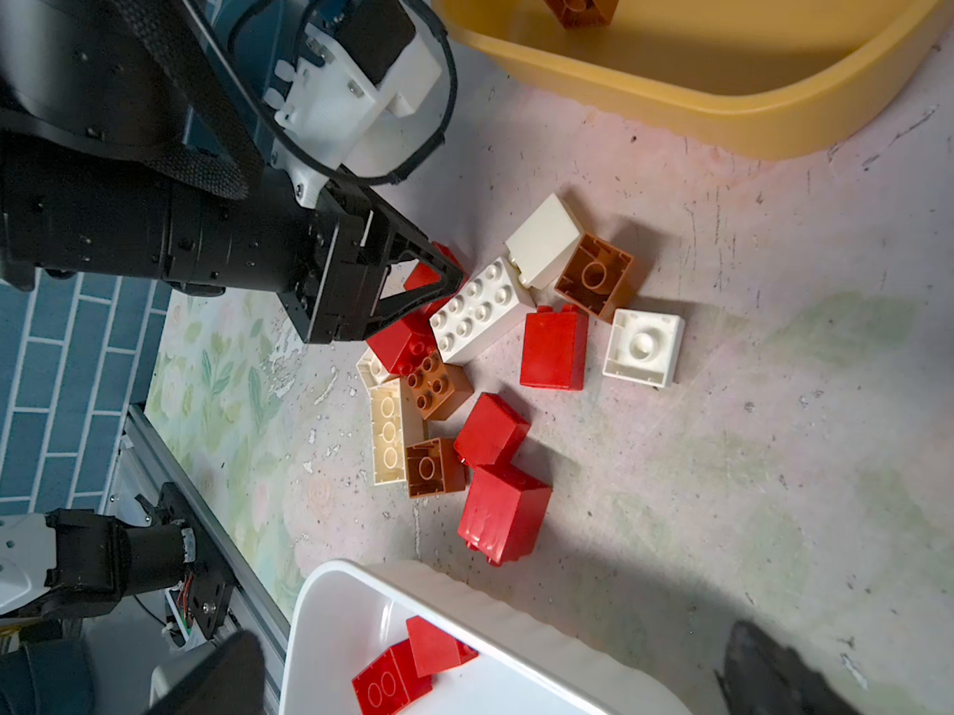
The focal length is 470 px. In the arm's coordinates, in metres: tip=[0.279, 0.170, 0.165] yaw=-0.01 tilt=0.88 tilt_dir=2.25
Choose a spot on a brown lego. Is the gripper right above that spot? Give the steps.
Brown lego: at (593, 284)
Going straight down, the gripper lands at: (687, 544)
Offset right in the picture ≈ -0.034 m
Offset up in the picture ≈ 0.120 m
Picture right, in the arm's axes = (cos(yaw), sin(yaw)) = (cos(-0.01), sin(-0.01)) = (1.000, -0.010)
Picture up, in the arm's axes = (-sin(yaw), cos(yaw)) = (0.010, 1.000)
Move = offset right × picture right + offset up × picture up = -0.034 × (1.000, -0.010) + 0.120 × (0.010, 1.000) = (-0.033, 0.120) m
Target = tip + move = (0.279, 0.170) + (-0.033, 0.120) = (0.246, 0.290) m
Length of the move = √((-0.033)² + 0.120²) = 0.124 m
Lined up (within 0.02 m)? 0.124 ≥ 0.02, so no
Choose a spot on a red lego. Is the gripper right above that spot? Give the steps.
Red lego: at (387, 686)
Going straight down, the gripper lands at: (687, 544)
Offset right in the picture ≈ -0.176 m
Offset up in the picture ≈ -0.095 m
Picture right, in the arm's axes = (cos(yaw), sin(yaw)) = (cos(-0.01), sin(-0.01)) = (1.000, -0.010)
Picture up, in the arm's axes = (-sin(yaw), cos(yaw)) = (0.010, 1.000)
Move = offset right × picture right + offset up × picture up = -0.176 × (1.000, -0.010) + (-0.095) × (0.010, 1.000) = (-0.177, -0.093) m
Target = tip + move = (0.279, 0.170) + (-0.177, -0.093) = (0.102, 0.077) m
Length of the move = √((-0.177)² + (-0.093)²) = 0.200 m
Lined up (within 0.02 m)? 0.200 ≥ 0.02, so no
